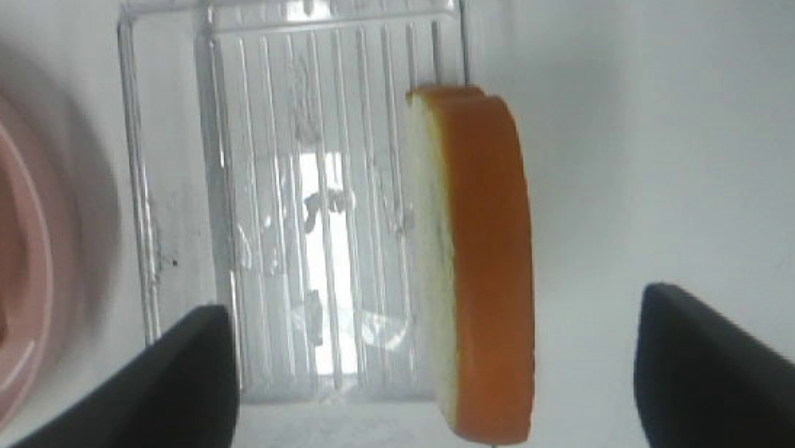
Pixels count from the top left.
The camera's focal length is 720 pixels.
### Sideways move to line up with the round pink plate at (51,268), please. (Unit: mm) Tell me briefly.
Should be 149 millimetres to the left.

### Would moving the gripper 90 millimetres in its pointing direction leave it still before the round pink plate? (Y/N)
Y.

